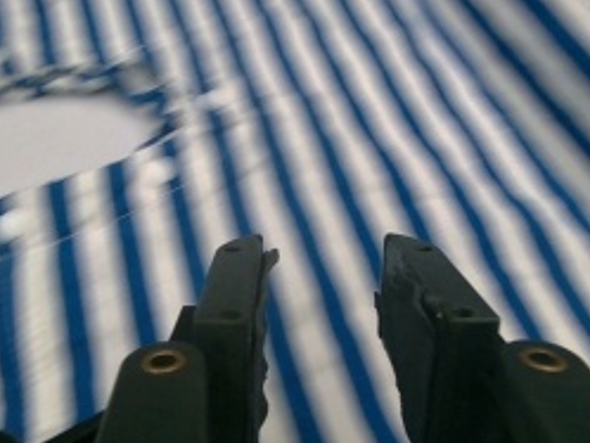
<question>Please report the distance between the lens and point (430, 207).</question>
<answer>Its depth is about 0.178 metres.</answer>
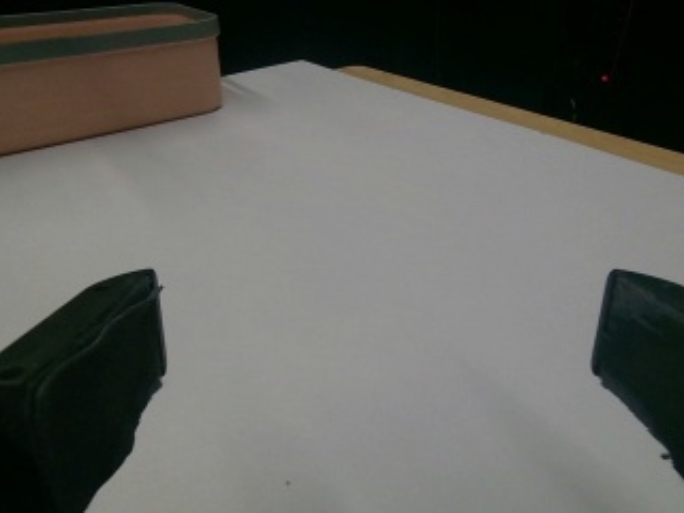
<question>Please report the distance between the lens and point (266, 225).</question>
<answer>Its depth is about 0.296 metres.</answer>
